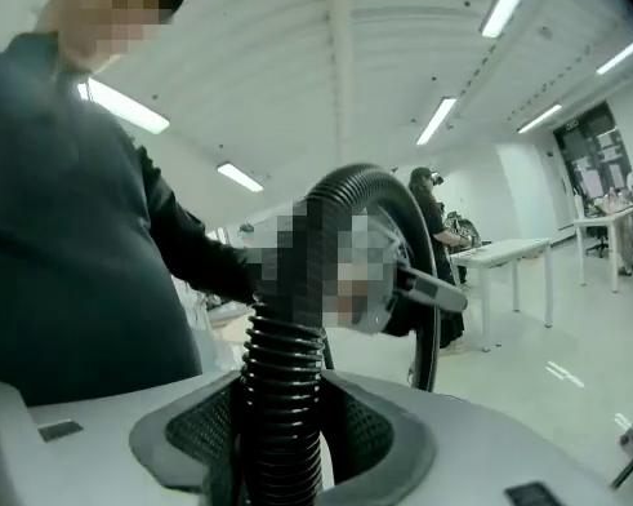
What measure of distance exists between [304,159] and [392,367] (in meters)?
3.47

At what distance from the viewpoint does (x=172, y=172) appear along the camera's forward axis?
92.14 inches

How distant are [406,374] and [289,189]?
423.2 cm

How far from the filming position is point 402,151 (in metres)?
4.05

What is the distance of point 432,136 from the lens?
355.0 centimetres

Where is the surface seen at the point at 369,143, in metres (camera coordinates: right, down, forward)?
(1.025, -2.031, 3.492)

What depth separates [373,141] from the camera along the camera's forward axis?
11.232ft

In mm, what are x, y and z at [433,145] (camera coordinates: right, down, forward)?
(2656, -2404, 3940)

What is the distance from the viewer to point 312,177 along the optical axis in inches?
170.85

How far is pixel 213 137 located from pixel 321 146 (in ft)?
5.92

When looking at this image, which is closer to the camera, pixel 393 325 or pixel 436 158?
pixel 393 325

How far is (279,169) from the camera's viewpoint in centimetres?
355.4

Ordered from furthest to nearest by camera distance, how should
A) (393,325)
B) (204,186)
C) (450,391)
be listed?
(204,186) → (450,391) → (393,325)

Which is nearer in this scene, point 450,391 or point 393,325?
point 393,325

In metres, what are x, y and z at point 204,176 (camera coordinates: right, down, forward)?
(-1.782, -1.306, 2.797)

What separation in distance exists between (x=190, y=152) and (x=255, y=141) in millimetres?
930

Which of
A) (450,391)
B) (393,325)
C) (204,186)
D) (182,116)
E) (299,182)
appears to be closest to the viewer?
(393,325)

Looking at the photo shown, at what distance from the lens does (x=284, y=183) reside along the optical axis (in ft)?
13.73

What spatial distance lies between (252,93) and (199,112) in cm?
61.0

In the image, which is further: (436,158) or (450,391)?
(436,158)

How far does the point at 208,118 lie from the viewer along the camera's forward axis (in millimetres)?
1808

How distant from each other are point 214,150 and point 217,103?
2.634ft

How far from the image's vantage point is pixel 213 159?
2.53m
